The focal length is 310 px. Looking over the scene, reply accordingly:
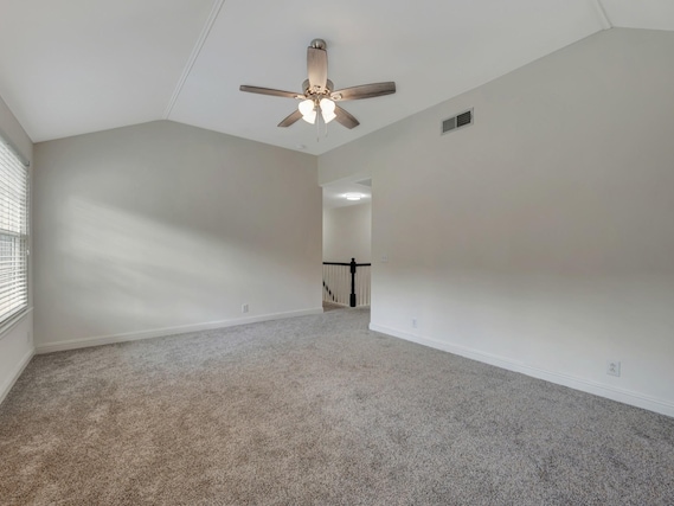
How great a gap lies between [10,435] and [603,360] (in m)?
4.45

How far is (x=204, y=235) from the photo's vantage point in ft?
15.3

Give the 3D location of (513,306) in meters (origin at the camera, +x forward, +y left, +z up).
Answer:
(3.24, -1.77, -0.54)

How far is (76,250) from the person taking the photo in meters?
3.74

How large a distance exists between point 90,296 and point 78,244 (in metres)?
0.67

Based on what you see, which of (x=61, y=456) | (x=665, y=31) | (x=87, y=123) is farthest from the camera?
(x=87, y=123)

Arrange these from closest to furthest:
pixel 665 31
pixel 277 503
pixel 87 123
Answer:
pixel 277 503 → pixel 665 31 → pixel 87 123

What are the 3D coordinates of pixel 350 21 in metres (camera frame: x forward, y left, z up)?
(2.49, -0.10, 1.83)

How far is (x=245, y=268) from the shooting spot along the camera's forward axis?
199 inches

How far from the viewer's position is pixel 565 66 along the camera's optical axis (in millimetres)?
2855

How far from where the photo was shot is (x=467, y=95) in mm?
3553

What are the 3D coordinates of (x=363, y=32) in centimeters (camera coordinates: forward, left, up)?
(261, -21, 183)

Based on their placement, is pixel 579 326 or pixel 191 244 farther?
pixel 191 244

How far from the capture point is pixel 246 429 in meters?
2.11

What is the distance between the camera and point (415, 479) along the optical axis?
1688 mm

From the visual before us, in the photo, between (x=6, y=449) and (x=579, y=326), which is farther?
(x=579, y=326)

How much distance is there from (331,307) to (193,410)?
4.30 metres

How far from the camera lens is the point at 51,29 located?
6.39 feet

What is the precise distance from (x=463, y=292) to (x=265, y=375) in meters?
2.35

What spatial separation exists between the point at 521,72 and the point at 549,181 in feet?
3.65

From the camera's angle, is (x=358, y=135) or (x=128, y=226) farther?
(x=358, y=135)

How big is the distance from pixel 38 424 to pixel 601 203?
4630 millimetres

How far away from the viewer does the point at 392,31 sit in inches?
102
